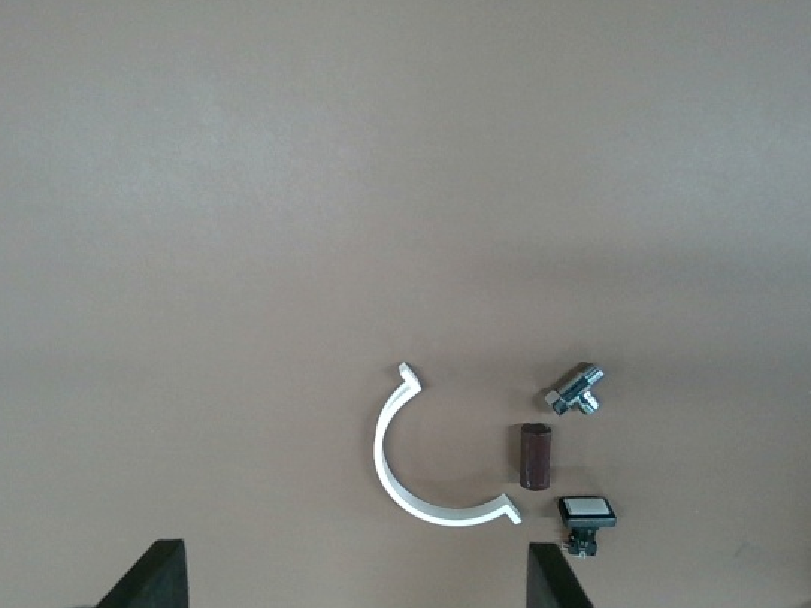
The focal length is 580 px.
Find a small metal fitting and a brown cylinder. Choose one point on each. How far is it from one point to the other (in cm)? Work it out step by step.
Small metal fitting: pixel (572, 393), depth ≈ 54.9 cm
Brown cylinder: pixel (535, 435), depth ≈ 55.7 cm
Offset in the image plane ≈ 5.3 cm
Depth offset = 55.7 − 54.9 = 0.8 cm
Total distance = √(offset in the image plane² + depth offset²) = √(5.3² + 0.8²) = 5.4 cm
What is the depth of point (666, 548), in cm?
61.0
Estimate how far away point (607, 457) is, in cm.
58.6
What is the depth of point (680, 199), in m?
0.52
